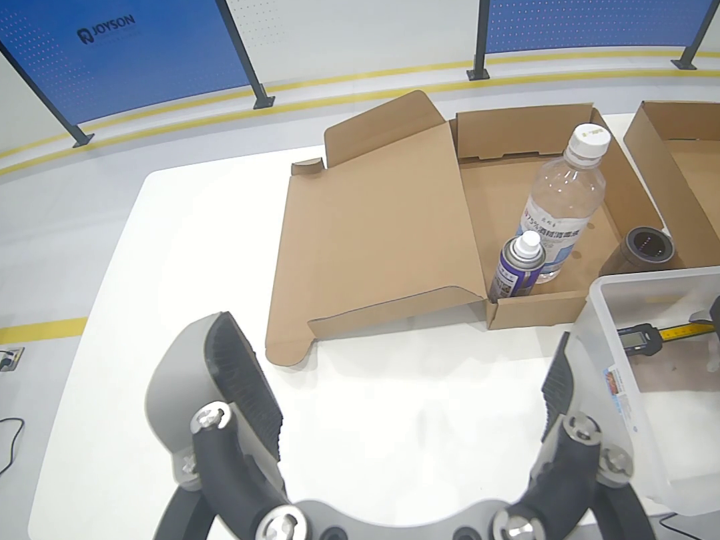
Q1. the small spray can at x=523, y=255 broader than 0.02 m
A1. yes

